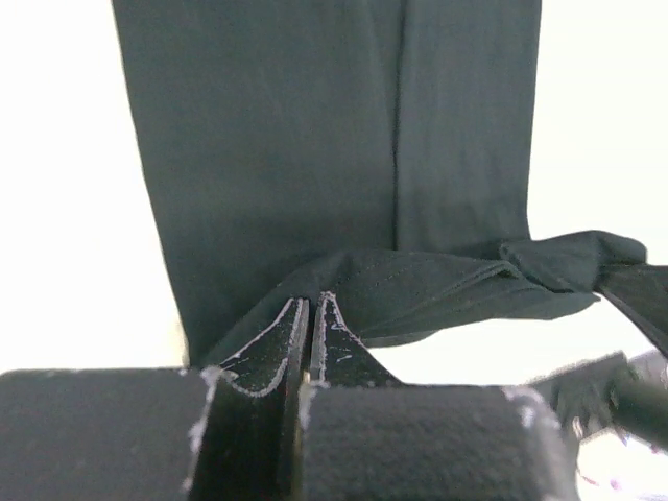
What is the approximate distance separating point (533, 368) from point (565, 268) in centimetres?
16.9

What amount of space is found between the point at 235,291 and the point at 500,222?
199mm

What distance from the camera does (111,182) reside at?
0.181 m

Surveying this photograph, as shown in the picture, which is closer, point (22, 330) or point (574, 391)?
point (22, 330)

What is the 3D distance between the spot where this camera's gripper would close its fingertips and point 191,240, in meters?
0.081

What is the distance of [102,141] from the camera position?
17.7 cm

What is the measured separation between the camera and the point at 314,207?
0.220 m

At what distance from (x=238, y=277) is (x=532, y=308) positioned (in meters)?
0.158

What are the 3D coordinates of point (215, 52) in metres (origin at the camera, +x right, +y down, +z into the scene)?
(-0.056, -0.096, 0.194)

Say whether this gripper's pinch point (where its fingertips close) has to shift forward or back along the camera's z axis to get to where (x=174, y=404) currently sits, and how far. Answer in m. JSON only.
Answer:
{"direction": "back", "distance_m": 0.117}

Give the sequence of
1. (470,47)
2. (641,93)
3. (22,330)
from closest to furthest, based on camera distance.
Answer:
(22,330)
(470,47)
(641,93)

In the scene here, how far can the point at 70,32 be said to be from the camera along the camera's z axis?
6.56 inches

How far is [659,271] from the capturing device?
0.200 m

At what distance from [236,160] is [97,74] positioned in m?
0.067

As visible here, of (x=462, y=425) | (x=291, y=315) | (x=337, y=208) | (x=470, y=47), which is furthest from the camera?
(x=470, y=47)

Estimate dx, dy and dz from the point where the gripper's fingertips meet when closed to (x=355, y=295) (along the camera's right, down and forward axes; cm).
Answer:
(1.6, 0.1, 2.6)

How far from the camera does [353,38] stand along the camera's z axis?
0.223 metres

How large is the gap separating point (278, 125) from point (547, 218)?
0.237 metres

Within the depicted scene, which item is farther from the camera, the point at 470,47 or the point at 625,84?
the point at 625,84

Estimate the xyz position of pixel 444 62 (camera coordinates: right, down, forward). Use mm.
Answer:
(70, -120, 255)

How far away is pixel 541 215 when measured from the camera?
323mm

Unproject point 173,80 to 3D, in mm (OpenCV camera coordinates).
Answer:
(-73, -79, 187)

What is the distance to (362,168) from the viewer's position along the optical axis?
0.233 m

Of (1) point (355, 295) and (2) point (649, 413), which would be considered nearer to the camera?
(1) point (355, 295)

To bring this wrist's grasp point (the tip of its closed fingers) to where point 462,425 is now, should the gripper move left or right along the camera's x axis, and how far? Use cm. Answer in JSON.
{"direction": "right", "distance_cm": 1.6}

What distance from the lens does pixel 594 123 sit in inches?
13.33

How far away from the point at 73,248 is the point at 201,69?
101 mm
